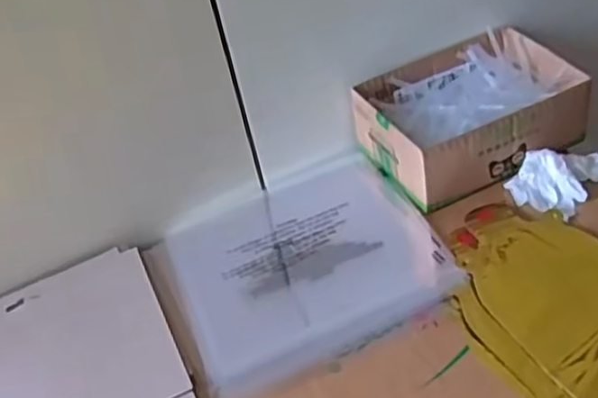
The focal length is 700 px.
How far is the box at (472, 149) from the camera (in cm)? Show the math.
Opposite edges: (371, 159), (581, 70)
Real size: about 21.2 cm
Size in the image = sqrt((581 - 371)^2 + (159 - 70)^2) = 228 px
Depth = focal length * real size / size in the image = 700 * 21.2 / 228 = 65.1 cm
